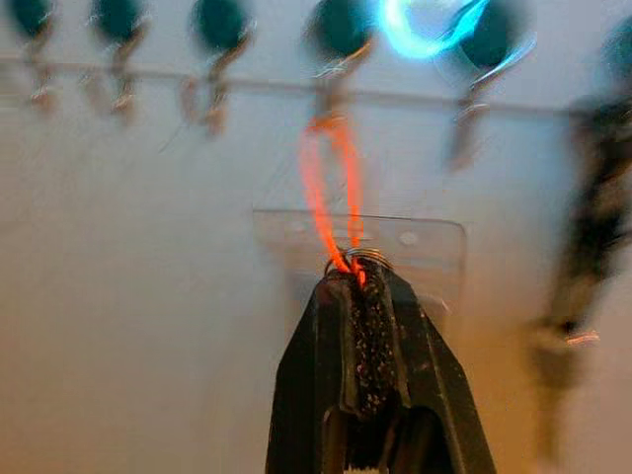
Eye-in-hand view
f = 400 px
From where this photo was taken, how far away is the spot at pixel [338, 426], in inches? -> 2.5 in.
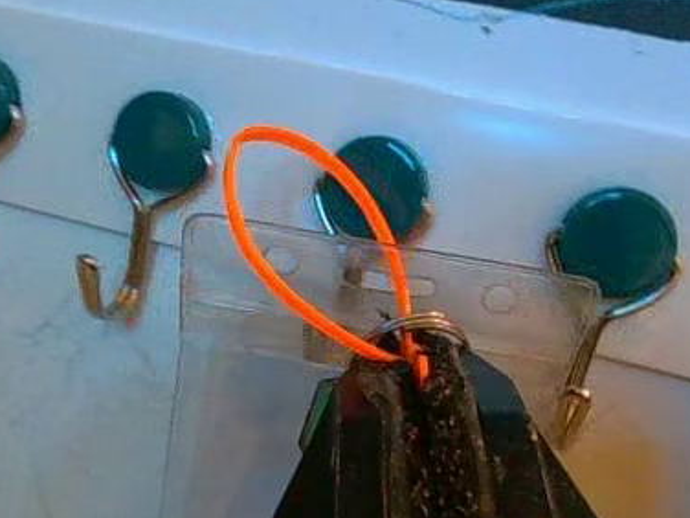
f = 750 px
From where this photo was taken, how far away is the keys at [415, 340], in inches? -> 4.0 in.
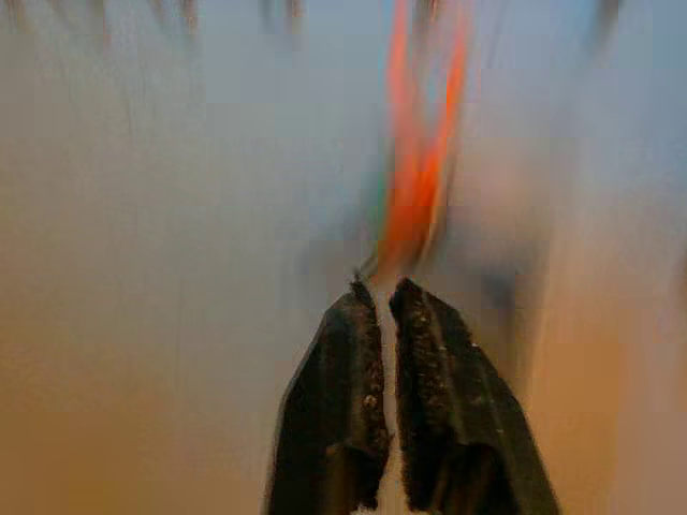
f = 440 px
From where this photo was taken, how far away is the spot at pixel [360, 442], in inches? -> 2.7 in.
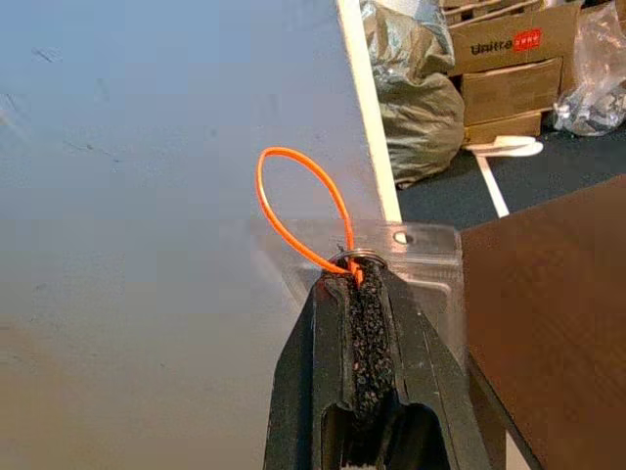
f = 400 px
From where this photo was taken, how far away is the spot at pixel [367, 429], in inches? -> 2.7 in.
